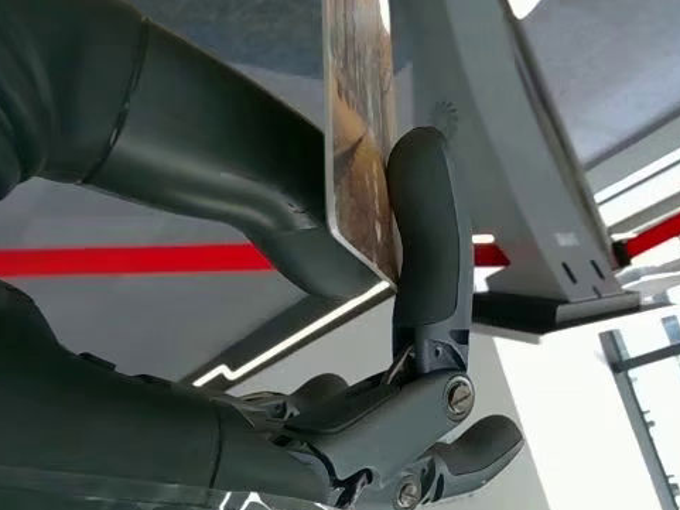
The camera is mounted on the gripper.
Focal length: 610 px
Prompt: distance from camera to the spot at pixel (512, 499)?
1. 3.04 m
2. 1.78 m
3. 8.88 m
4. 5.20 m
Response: 1. 3.04 m

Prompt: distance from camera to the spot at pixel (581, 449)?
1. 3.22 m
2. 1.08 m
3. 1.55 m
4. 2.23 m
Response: 1. 3.22 m

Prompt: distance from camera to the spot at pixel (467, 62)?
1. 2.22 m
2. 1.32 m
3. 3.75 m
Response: 2. 1.32 m

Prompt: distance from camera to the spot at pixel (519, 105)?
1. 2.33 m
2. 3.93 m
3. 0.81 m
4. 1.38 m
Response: 4. 1.38 m

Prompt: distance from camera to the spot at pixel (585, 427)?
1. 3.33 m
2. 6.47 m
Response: 1. 3.33 m

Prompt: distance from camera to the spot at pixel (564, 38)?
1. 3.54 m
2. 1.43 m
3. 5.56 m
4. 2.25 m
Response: 4. 2.25 m

